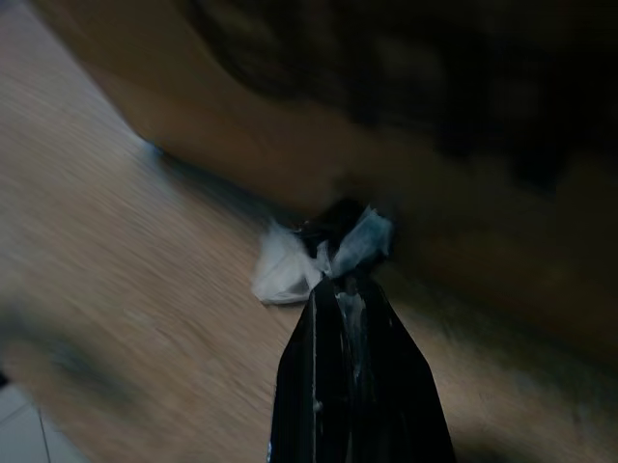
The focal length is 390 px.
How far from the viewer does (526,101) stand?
0.075 m

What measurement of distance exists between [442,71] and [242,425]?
5.42 inches

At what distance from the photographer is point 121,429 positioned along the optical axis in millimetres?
153

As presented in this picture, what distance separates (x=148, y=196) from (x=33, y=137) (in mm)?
114

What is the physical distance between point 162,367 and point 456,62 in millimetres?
156

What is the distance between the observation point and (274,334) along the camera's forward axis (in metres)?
0.161

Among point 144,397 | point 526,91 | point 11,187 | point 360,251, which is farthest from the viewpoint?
point 11,187

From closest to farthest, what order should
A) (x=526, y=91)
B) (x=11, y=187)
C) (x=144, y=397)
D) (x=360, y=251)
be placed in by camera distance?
(x=526, y=91) < (x=360, y=251) < (x=144, y=397) < (x=11, y=187)

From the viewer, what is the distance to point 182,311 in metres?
0.174

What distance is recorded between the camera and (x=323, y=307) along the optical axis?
0.085 meters

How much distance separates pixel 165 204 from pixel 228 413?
111 mm

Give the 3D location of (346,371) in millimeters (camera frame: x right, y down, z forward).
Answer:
(6, 26, 70)

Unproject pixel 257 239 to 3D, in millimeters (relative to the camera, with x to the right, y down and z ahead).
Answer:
(-25, 6, 186)

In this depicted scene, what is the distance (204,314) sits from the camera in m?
0.171

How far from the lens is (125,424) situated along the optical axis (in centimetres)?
15.4

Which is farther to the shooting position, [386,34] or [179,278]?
[179,278]

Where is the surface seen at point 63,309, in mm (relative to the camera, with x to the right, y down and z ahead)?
(-118, 40, 185)

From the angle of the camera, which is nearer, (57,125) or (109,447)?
(109,447)

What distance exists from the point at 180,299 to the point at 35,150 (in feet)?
0.526

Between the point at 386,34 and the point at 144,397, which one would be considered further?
the point at 144,397

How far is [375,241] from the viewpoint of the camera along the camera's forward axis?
11.5 centimetres

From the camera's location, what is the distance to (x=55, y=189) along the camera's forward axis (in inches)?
8.97

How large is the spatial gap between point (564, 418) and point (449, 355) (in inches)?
1.59
